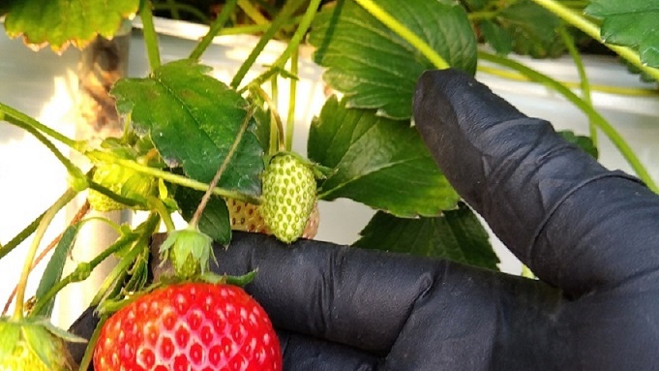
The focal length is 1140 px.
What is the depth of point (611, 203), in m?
0.298
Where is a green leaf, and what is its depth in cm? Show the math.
Location: (383, 49)
Opposite edges: (315, 61), (468, 22)
Apparent size = sqrt((468 - 315)^2 + (61 - 22)^2) = 158 px
True size: about 4.9 cm
Distance = focal length * true size / apparent size = 1140 * 4.9 / 158 = 35.4 cm
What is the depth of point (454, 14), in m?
0.351
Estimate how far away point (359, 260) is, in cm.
34.2
